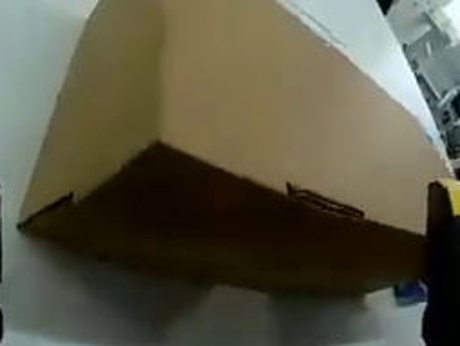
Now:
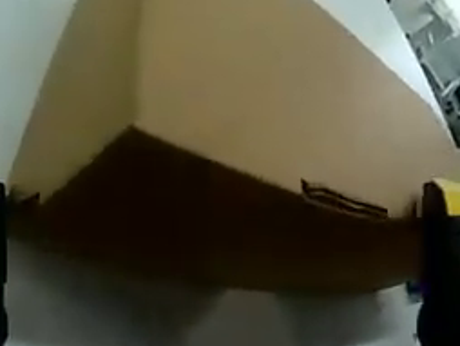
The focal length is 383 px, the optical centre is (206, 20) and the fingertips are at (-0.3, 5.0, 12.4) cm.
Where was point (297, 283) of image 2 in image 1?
[294, 283]
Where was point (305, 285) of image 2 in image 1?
[300, 285]
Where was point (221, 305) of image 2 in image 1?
[211, 301]
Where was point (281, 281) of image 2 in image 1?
[280, 281]
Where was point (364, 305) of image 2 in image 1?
[350, 307]
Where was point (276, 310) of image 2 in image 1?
[264, 309]
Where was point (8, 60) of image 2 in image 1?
[21, 76]
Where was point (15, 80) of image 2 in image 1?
[27, 94]
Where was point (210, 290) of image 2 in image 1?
[203, 288]
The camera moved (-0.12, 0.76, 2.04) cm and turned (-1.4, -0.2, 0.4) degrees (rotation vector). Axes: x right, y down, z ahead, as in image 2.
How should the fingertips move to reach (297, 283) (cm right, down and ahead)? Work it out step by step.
In image 1: (294, 283)
Lens distortion: too large to triangulate
Depth by eye ~ 16.4 cm
Right of the camera ~ 4.8 cm
Down from the camera ~ 13.9 cm
From the fingertips = (right, down, depth) - fingertips = (4.8, 13.9, 16.4) - (-0.3, 5.0, 12.4) = (5.1, 8.9, 4.0) cm
Is that point where the fingertips would close? no
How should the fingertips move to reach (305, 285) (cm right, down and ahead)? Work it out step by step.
In image 1: (300, 285)
Lens distortion: too large to triangulate
Depth by eye ~ 17.1 cm
Right of the camera ~ 5.5 cm
Down from the camera ~ 14.7 cm
From the fingertips = (right, down, depth) - fingertips = (5.5, 14.7, 17.1) - (-0.3, 5.0, 12.4) = (5.8, 9.7, 4.7) cm
Is that point where the fingertips would close? no
